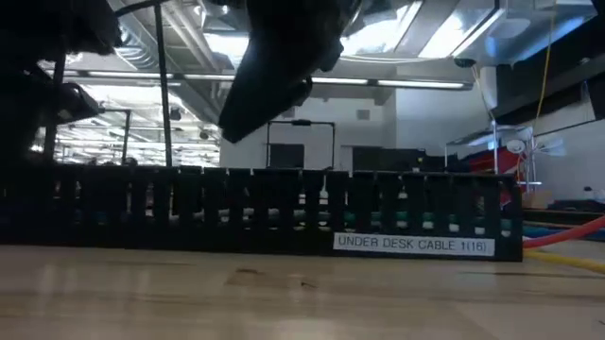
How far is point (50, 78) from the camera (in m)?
0.28
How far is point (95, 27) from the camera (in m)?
0.24
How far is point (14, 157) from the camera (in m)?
0.22
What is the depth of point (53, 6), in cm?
21.5
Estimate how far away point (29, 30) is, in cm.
23.3
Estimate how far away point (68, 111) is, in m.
0.30
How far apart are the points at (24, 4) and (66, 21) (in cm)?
2.4
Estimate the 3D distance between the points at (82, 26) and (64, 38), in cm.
2.7
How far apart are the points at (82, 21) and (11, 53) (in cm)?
6.1
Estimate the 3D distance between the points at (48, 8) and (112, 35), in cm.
4.6
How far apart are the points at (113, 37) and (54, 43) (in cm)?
4.7
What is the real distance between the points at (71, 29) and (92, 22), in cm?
2.2
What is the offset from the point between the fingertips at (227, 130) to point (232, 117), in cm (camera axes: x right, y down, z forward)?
0.7, -0.6, -1.8
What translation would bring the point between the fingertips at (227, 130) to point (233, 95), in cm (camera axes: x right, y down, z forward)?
0.8, -1.9, -1.9
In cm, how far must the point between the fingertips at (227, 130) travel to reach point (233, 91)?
3.0
